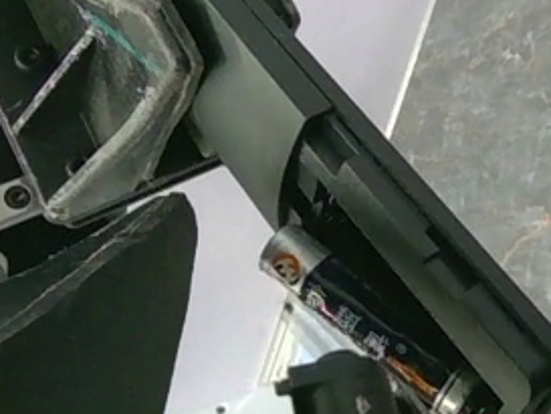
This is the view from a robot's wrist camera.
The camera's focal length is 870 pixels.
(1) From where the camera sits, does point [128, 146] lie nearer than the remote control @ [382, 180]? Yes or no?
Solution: no
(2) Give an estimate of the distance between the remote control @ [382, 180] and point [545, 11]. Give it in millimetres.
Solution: 551 millimetres
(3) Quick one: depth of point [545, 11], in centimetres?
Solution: 63.4 centimetres
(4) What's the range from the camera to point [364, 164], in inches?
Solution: 5.4 inches
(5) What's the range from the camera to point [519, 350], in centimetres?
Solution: 12.2 centimetres
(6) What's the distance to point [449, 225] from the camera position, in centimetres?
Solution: 13.0 centimetres
